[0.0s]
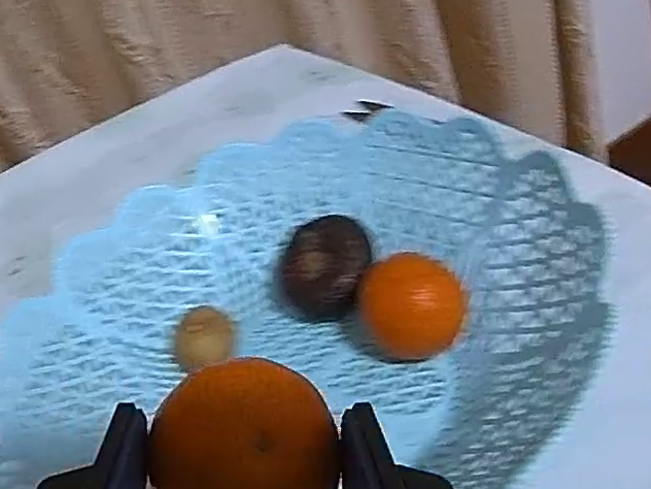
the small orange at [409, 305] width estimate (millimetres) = 38
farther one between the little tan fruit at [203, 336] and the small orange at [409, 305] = little tan fruit
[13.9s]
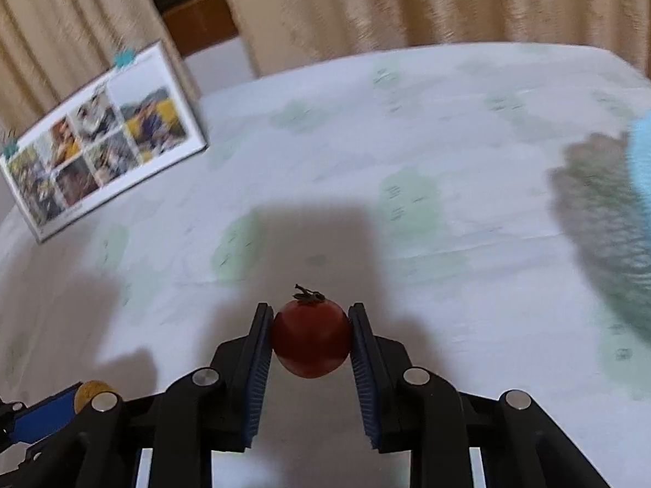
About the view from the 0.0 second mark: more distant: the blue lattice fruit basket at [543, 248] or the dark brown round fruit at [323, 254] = dark brown round fruit
